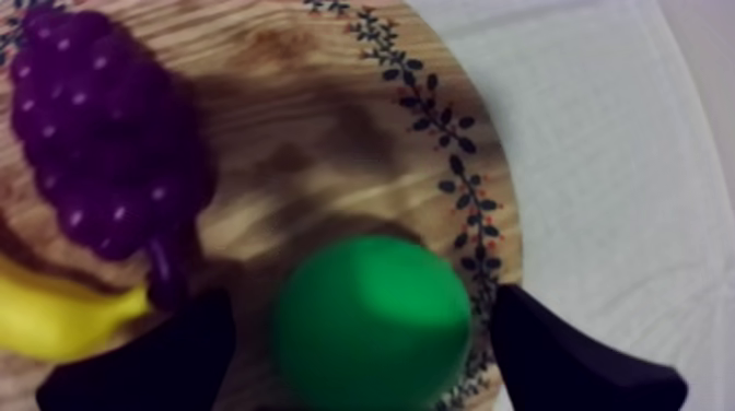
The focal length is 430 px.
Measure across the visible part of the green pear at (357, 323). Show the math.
Actual size ≈ 6.1 cm
Edges: (271, 323), (470, 323)
Apparent size = 470 - 271 = 199 px
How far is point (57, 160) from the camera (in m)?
0.10
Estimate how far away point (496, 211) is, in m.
0.17
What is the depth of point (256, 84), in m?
0.16
